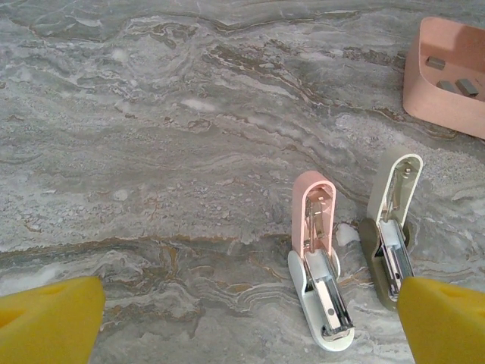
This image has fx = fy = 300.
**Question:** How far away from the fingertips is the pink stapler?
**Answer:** 4.5 inches

